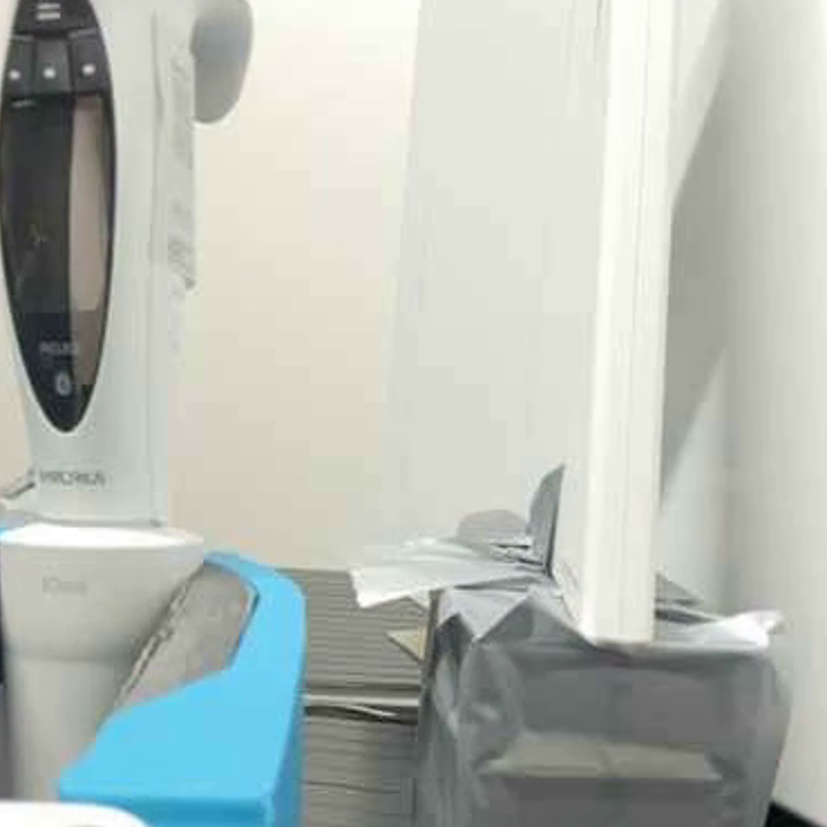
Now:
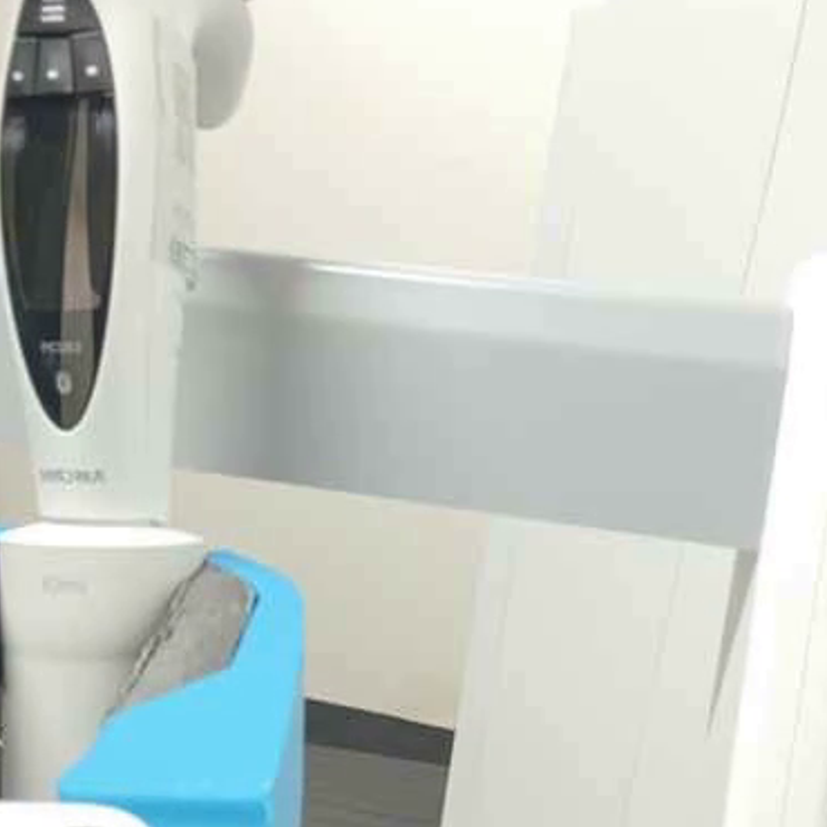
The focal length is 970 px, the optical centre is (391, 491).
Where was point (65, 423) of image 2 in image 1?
moved
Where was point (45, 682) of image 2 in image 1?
moved
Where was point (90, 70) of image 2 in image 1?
moved
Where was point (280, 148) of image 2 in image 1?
hidden
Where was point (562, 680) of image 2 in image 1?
[475, 294]
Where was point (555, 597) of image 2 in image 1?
[464, 236]
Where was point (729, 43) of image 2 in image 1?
out of view
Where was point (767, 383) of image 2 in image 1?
out of view
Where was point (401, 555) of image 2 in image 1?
[304, 467]
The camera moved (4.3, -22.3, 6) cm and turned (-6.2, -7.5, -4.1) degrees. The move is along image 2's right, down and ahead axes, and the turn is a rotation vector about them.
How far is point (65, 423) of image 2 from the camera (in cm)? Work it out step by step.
Same point in image 1: it moved, so can't triangulate
Estimated depth ≈ 12.5 cm
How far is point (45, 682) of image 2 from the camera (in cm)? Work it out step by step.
Same point in image 1: it moved, so can't triangulate
Estimated depth ≈ 12.5 cm
